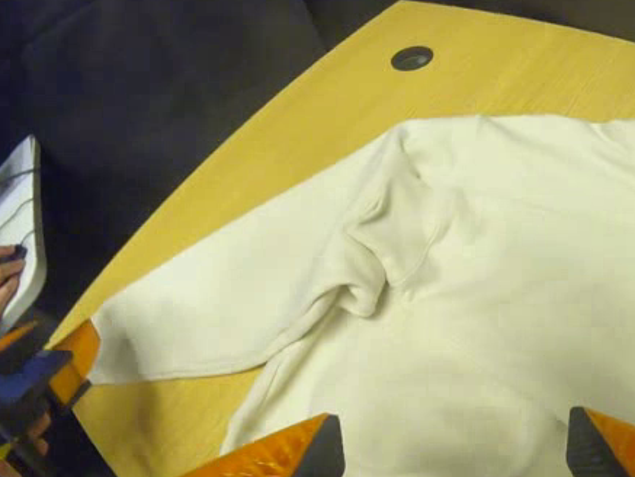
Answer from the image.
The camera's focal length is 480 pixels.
Question: how about the cream long-sleeved garment near (567, 287), is it farther than 210 mm from the camera
Answer: Yes

Question: how about the spot at pixel (241, 253), is it farther than 920 mm from the camera
Answer: No

Question: how about the spot at pixel (304, 336), is it farther than 220 mm from the camera
Answer: Yes

Question: how about the spot at pixel (455, 359), is it farther than 170 mm from the camera
Answer: Yes

